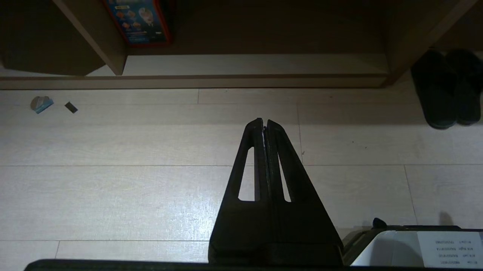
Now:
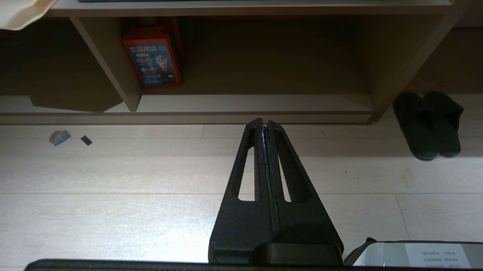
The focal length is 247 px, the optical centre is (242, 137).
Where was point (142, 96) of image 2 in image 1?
[128, 57]
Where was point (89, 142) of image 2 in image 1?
[75, 109]
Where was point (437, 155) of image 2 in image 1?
[454, 123]
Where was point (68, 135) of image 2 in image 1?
[51, 102]
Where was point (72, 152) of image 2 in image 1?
[57, 120]
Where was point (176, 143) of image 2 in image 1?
[170, 110]
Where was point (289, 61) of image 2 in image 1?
[296, 12]
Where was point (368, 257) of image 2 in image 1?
[376, 246]
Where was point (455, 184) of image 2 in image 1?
[469, 155]
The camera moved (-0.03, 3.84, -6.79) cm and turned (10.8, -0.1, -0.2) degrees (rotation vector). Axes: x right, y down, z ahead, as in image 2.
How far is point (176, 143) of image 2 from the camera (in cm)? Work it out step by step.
Match in image 1: (170, 110)
Lens distortion: small
Without the rotation = (170, 110) rotated by (-10.8, 0.1, 0.2) degrees = (171, 156)
Disparity in y = 156 - 143 = 13 px
Pixels from centre = 156 - 137 = 19 px
Depth = (focal length × move down - pixels from centre × move ahead) / disparity = (247 × 3.84 - 19 × (-6.79)) / 13 = (948.48 - (-129.01)) / 13 = 1077.49 / 13 = 82.9 cm
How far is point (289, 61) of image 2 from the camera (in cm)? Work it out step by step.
Match in image 1: (296, 12)
Lens distortion: small
Without the rotation = (296, 12) rotated by (-10.8, 0.1, 0.2) degrees = (293, 66)
Disparity in y = 66 - 61 = 5 px, too small to triangulate
Estimated depth ≈ 90.3 cm
